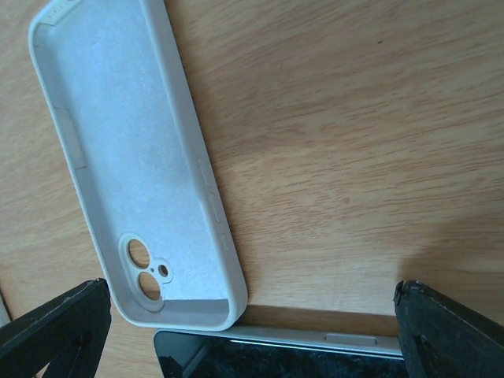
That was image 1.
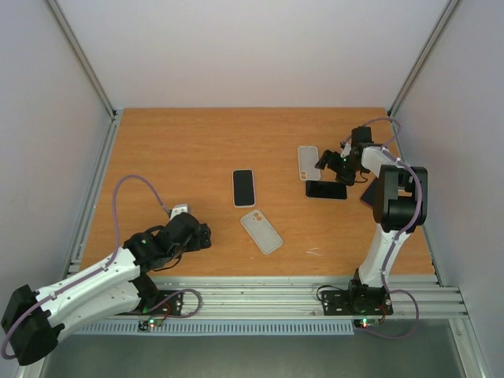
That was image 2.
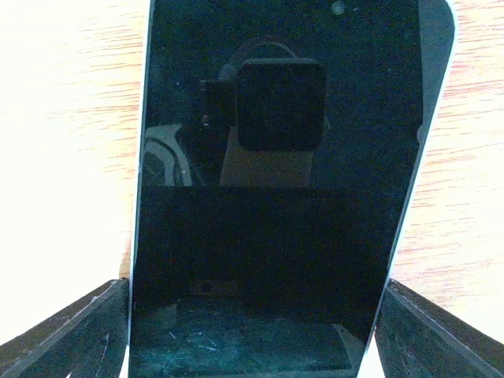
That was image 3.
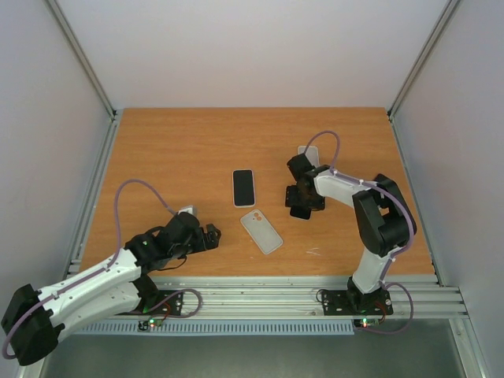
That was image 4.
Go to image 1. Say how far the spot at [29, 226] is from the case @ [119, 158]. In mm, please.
117 millimetres.
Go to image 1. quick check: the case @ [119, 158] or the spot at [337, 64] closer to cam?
The spot at [337, 64].
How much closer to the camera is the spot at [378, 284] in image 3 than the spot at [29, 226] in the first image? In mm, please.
115 millimetres.
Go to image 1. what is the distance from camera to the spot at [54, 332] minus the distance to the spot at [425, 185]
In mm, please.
-21 millimetres.
